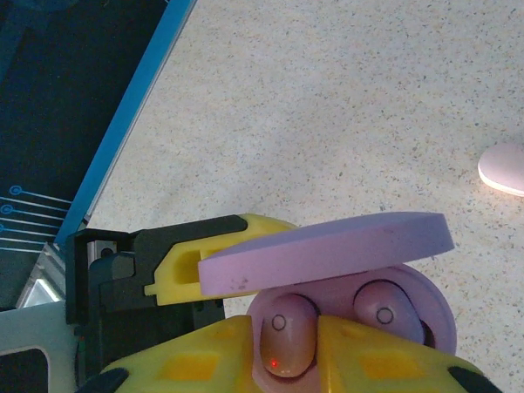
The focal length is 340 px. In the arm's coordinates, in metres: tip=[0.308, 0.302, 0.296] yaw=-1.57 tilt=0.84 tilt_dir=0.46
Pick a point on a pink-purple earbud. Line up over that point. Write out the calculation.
Pink-purple earbud: at (281, 329)
Spot straight below the gripper: (285, 333)
Gap right in the picture ≈ -0.001 m
Gap up in the picture ≈ 0.001 m
Picture right, in the arm's axes = (cos(yaw), sin(yaw)) = (cos(-1.57), sin(-1.57)) = (0.001, -1.000)
Picture up, in the arm's axes = (-sin(yaw), cos(yaw)) = (1.000, 0.001)
Move = gap right × picture right + gap up × picture up = -0.001 × (0.001, -1.000) + 0.001 × (1.000, 0.001) = (0.001, 0.001) m
New position = tip + move = (0.308, 0.302) + (0.001, 0.001) = (0.309, 0.303) m
Length of the move = √(0.001² + 0.001²) = 0.001 m
Lined up before moving (within 0.02 m)? 0.001 < 0.02, so yes
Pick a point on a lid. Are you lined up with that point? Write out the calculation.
Lid: at (327, 251)
Spot straight below the gripper: (285, 333)
Gap right in the picture ≈ 0.022 m
Gap up in the picture ≈ 0.017 m
Picture right, in the arm's axes = (cos(yaw), sin(yaw)) = (cos(-1.57), sin(-1.57)) = (0.001, -1.000)
Picture up, in the arm's axes = (-sin(yaw), cos(yaw)) = (1.000, 0.001)
Move = gap right × picture right + gap up × picture up = 0.022 × (0.001, -1.000) + 0.017 × (1.000, 0.001) = (0.017, -0.022) m
New position = tip + move = (0.308, 0.302) + (0.017, -0.022) = (0.325, 0.280) m
Length of the move = √(0.017² + (-0.022)²) = 0.028 m
Lined up (within 0.02 m)? 0.028 ≥ 0.02, so no
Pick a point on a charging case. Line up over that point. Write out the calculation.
Charging case: at (436, 321)
Spot straight below the gripper: (285, 333)
Gap right in the picture ≈ 0.037 m
Gap up in the picture ≈ 0.003 m
Picture right, in the arm's axes = (cos(yaw), sin(yaw)) = (cos(-1.57), sin(-1.57)) = (0.001, -1.000)
Picture up, in the arm's axes = (-sin(yaw), cos(yaw)) = (1.000, 0.001)
Move = gap right × picture right + gap up × picture up = 0.037 × (0.001, -1.000) + 0.003 × (1.000, 0.001) = (0.003, -0.037) m
New position = tip + move = (0.308, 0.302) + (0.003, -0.037) = (0.311, 0.265) m
Length of the move = √(0.003² + (-0.037)²) = 0.037 m
Lined up before moving (within 0.02 m)? 0.037 ≥ 0.02, so no
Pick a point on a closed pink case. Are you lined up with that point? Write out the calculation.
Closed pink case: at (517, 168)
Spot straight below the gripper: (285, 333)
Gap right in the picture ≈ 0.104 m
Gap up in the picture ≈ 0.120 m
Picture right, in the arm's axes = (cos(yaw), sin(yaw)) = (cos(-1.57), sin(-1.57)) = (0.001, -1.000)
Picture up, in the arm's axes = (-sin(yaw), cos(yaw)) = (1.000, 0.001)
Move = gap right × picture right + gap up × picture up = 0.104 × (0.001, -1.000) + 0.120 × (1.000, 0.001) = (0.120, -0.104) m
New position = tip + move = (0.308, 0.302) + (0.120, -0.104) = (0.428, 0.198) m
Length of the move = √(0.120² + (-0.104)²) = 0.159 m
Lined up (within 0.02 m)? 0.159 ≥ 0.02, so no
